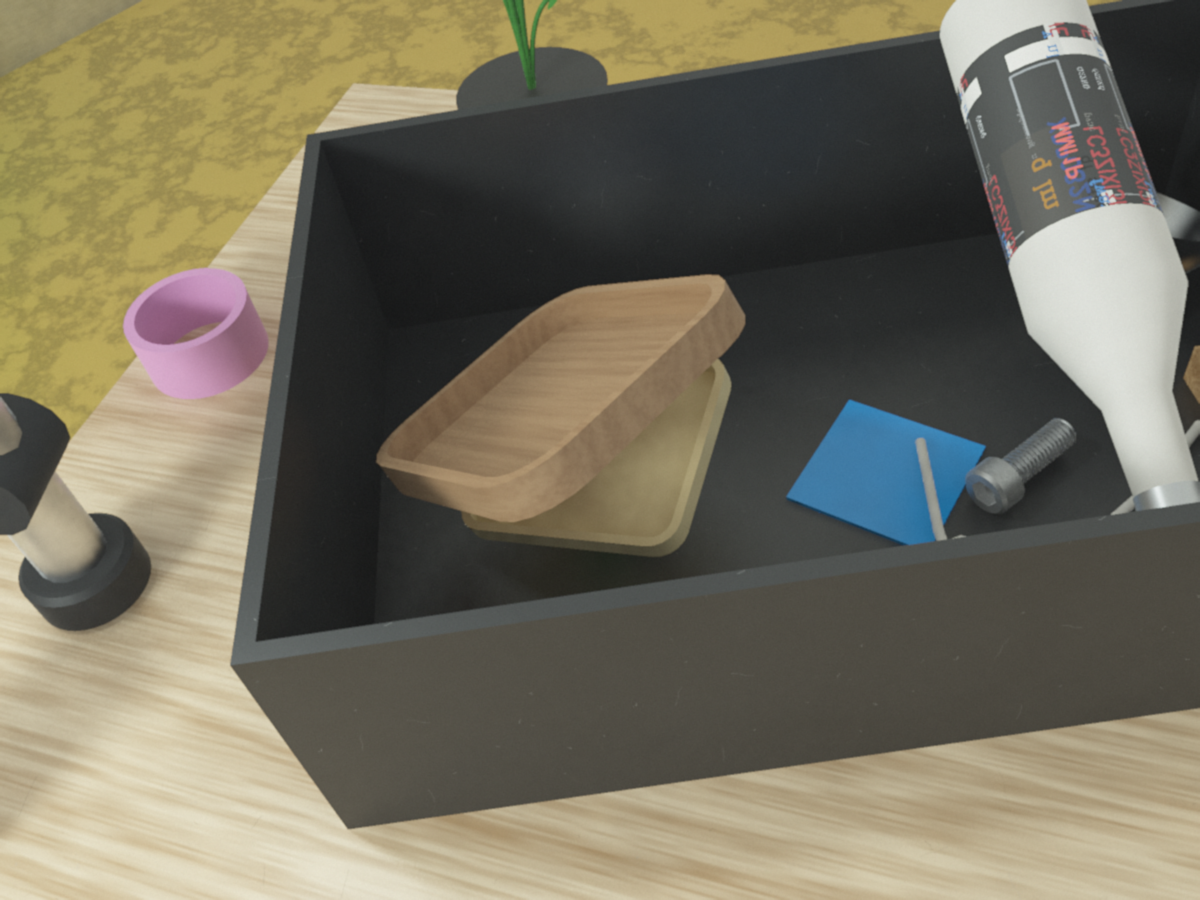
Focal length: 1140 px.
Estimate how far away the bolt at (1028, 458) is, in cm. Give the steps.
Physical size ≈ 7.6 cm
Edge pixels: (974, 501), (1071, 426)
Apparent size = √((1071 - 974)² + (501 - 426)²) = 123 px
Depth = focal length × physical size / apparent size = 1140 × 7.6 / 123 = 70.4 cm
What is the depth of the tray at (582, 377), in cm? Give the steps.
Physical size ≈ 18.2 cm
Edge pixels: (436, 503), (701, 276)
Apparent size = √((701 - 436)² + (503 - 276)²) = 349 px
Depth = focal length × physical size / apparent size = 1140 × 18.2 / 349 = 59.4 cm
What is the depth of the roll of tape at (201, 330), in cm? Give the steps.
Physical size ≈ 8.8 cm
Edge pixels: (141, 361), (253, 305)
Apparent size = √((253 - 141)² + (361 - 305)²) = 125 px
Depth = focal length × physical size / apparent size = 1140 × 8.8 / 125 = 80.3 cm
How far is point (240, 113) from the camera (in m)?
2.334
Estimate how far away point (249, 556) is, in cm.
51.8
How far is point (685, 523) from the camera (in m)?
0.611
